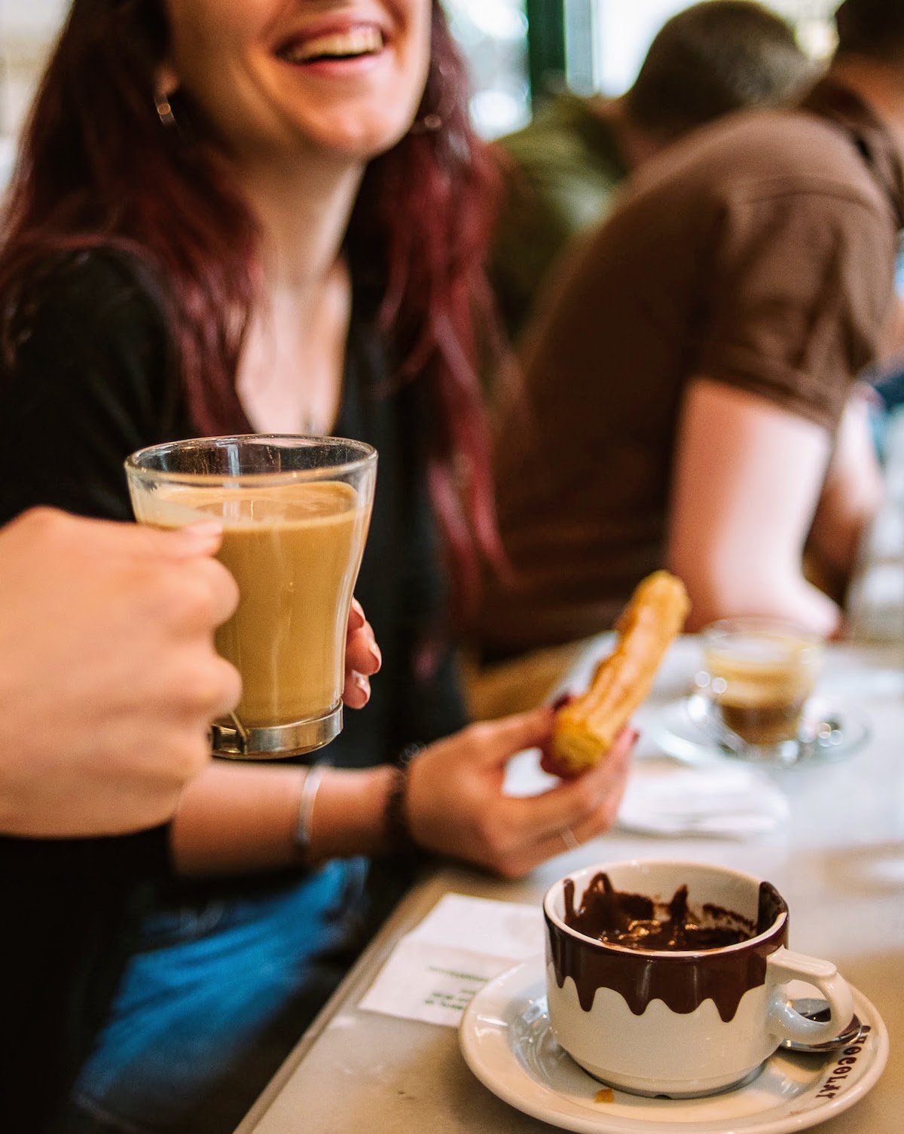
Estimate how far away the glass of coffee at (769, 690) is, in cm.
98.3
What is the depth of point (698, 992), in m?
0.50
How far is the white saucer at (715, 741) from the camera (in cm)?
98.5
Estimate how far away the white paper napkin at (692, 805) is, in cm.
86.0
